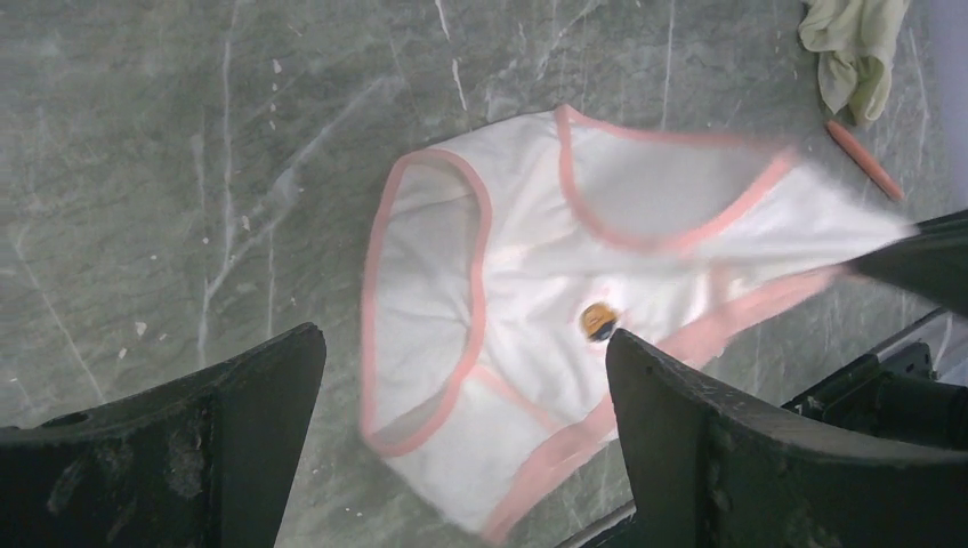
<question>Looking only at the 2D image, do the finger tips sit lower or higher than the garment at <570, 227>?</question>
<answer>The finger tips are lower in the 2D image.</answer>
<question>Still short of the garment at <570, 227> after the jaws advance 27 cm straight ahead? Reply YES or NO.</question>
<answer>NO.</answer>
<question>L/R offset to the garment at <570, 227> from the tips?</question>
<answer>Roughly 6.3 cm to the right.</answer>
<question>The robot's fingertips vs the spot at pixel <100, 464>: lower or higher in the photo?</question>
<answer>The robot's fingertips are higher in the photo.</answer>
